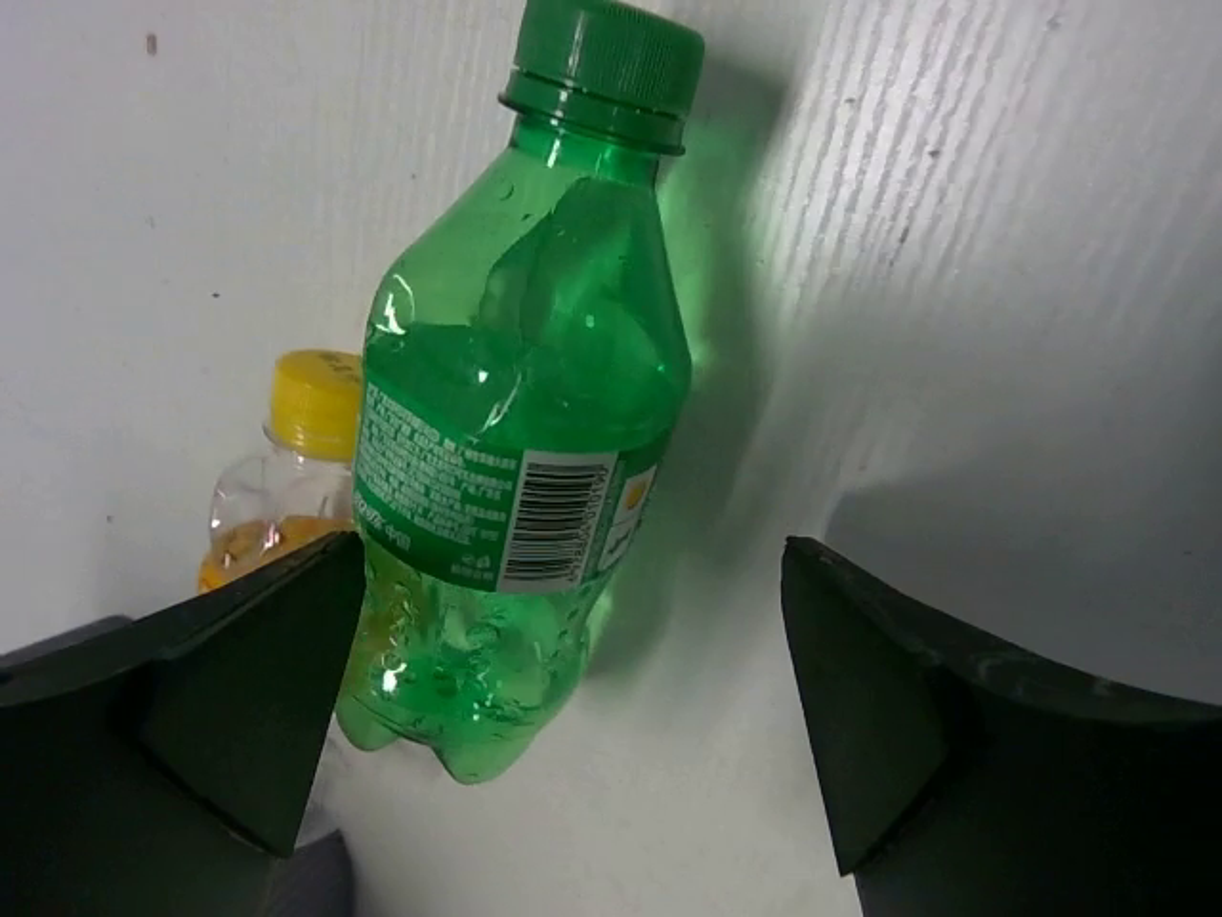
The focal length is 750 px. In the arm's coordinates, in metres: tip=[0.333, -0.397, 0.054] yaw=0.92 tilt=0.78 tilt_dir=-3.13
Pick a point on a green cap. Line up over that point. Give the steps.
Green cap: pixel (600, 65)
Spot straight below the gripper: (569, 550)
Error right in the image: about 0.014 m
Error up in the image: about 0.084 m
Image right, in the arm's axes = (cos(yaw), sin(yaw)) = (cos(0.92), sin(0.92)) = (0.606, 0.796)
Image up, in the arm's axes = (-sin(yaw), cos(yaw)) = (-0.796, 0.606)
Move = error right * image right + error up * image up = 0.014 * (0.606, 0.796) + 0.084 * (-0.796, 0.606) = (-0.058, 0.062) m
Target = tip + move = (0.333, -0.397) + (-0.058, 0.062) = (0.275, -0.335) m
Length of the move = sqrt((-0.058)^2 + 0.062^2) = 0.085 m
Lined up before the move (within 0.02 m)? 0.085 >= 0.02, so no
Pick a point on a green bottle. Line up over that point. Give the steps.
Green bottle: pixel (527, 362)
Spot straight below the gripper: (569, 550)
Error right in the image: about 0.006 m, after correcting for the viewing angle (in raw pixels, the point is left of the landing spot)
Error up in the image: about 0.041 m
Image right, in the arm's axes = (cos(yaw), sin(yaw)) = (cos(0.92), sin(0.92)) = (0.606, 0.796)
Image up, in the arm's axes = (-sin(yaw), cos(yaw)) = (-0.796, 0.606)
Move = error right * image right + error up * image up = 0.006 * (0.606, 0.796) + 0.041 * (-0.796, 0.606) = (-0.029, 0.030) m
Target = tip + move = (0.333, -0.397) + (-0.029, 0.030) = (0.304, -0.367) m
Length of the move = sqrt((-0.029)^2 + 0.030^2) = 0.042 m
Lined up before the move (within 0.02 m)? 0.042 >= 0.02, so no
